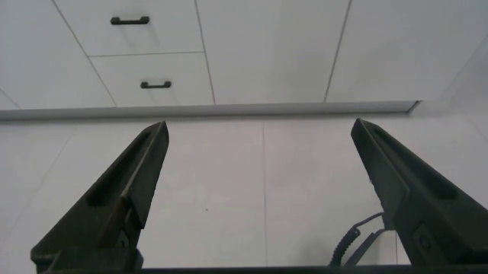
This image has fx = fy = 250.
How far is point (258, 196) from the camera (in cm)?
82.1
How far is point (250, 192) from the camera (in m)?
0.833
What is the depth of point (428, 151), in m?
0.899
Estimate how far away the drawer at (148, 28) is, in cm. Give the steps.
Physical size ≈ 37.3 cm
Opposite edges: (71, 28), (199, 28)
Size in pixels = 199 − 71 = 128 px
Distance from the camera = focal length × physical size / size in pixels = 250 × 37.3 / 128 = 72.9 cm
